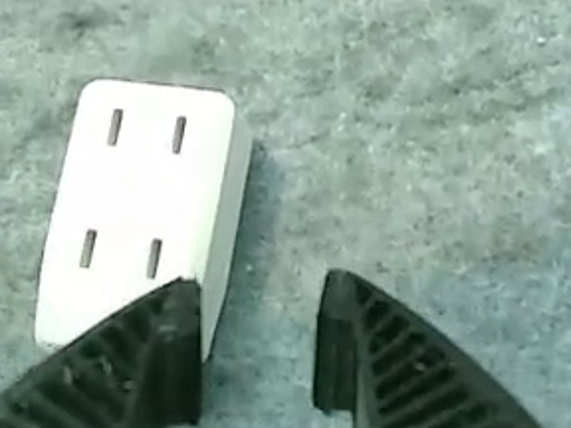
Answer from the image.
(1) Which is farther out, the surface at x=387, y=201 or the surface at x=117, y=407?
Solution: surface at x=387, y=201
(2) what depth is the socket block at x=135, y=214 at
I need it in cm. If it isn't there, say missing.
Solution: 15.5
(3) how far apart the surface at x=82, y=254 and the surface at x=439, y=359
I need it in cm.
Solution: 6.9
